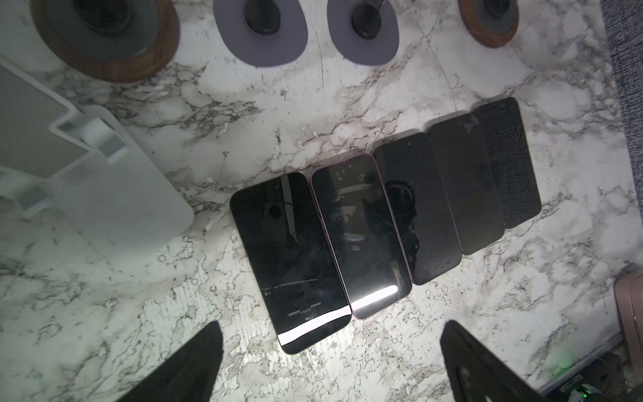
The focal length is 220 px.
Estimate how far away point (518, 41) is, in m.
0.304
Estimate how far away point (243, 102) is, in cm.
20.6
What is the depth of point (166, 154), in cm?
18.8
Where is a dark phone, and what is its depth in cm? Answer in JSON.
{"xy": [405, 158], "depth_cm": 23.9}
